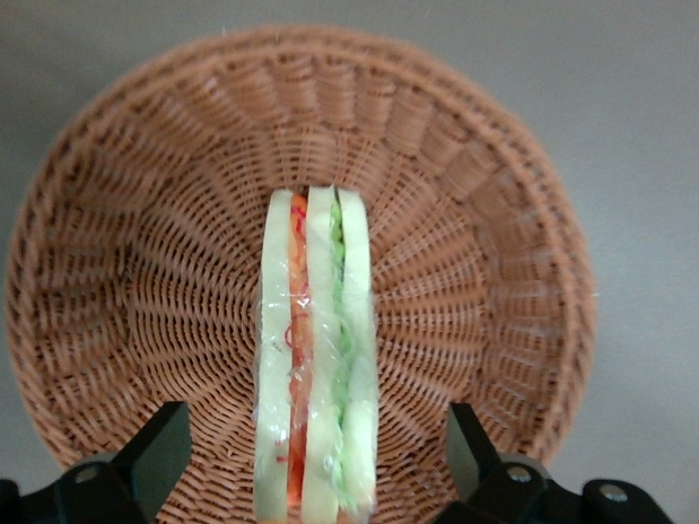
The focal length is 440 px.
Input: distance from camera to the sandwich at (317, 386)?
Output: Seen from the camera, the sandwich at (317, 386) lies at a depth of 16.9 cm.
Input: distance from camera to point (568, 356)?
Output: Seen from the camera, point (568, 356) lies at a depth of 21.4 cm.
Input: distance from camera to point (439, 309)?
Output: Seen from the camera, point (439, 309) lies at a depth of 25.3 cm.
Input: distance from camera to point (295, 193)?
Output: Seen from the camera, point (295, 193) lies at a depth of 22.0 cm.
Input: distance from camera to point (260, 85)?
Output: Seen from the camera, point (260, 85) lies at a depth of 21.2 cm.
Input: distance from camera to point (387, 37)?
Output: Seen from the camera, point (387, 37) lies at a depth of 24.5 cm.
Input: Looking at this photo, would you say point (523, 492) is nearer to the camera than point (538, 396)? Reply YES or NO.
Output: YES
